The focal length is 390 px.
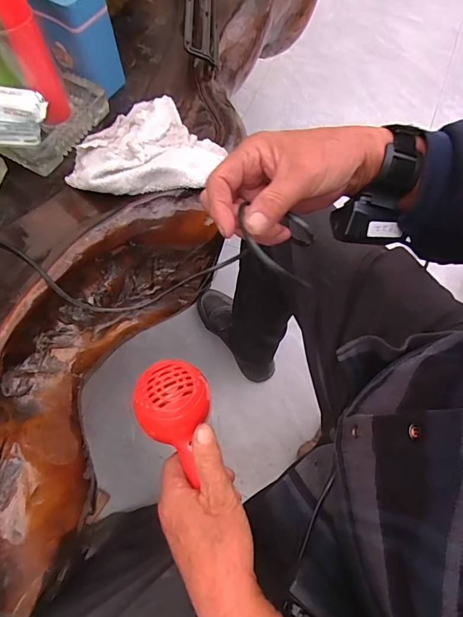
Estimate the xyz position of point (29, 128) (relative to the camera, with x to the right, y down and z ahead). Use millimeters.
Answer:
(-248, -222, 478)

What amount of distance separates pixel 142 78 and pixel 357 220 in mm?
436

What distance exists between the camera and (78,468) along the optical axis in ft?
1.348

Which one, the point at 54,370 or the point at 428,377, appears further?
the point at 54,370

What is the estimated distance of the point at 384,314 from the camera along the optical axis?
508mm

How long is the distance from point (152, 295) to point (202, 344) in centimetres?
47.1

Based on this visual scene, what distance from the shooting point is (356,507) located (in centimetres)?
31.4

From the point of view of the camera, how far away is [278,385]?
0.975 metres

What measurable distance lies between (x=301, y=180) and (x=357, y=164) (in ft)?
0.187

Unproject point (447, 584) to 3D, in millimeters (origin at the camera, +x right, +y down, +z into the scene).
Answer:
(107, 137, 193)

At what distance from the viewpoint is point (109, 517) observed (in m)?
0.858

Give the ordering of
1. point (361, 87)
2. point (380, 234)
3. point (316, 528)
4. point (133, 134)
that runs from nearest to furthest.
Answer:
point (380, 234) < point (316, 528) < point (133, 134) < point (361, 87)

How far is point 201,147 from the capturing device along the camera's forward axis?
49.6 centimetres

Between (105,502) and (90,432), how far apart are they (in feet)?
0.523

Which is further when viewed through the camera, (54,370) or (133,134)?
(133,134)

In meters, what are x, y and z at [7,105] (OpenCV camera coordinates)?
(-0.259, -0.235, 0.450)

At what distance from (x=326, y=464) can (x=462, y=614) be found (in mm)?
245

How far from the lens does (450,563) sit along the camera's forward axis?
0.643 ft

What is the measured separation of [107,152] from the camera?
19.59 inches

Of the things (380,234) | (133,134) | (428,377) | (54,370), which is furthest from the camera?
(133,134)

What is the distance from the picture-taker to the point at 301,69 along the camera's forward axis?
135.5cm

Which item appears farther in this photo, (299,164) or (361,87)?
(361,87)

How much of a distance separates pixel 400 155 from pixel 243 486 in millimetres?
794
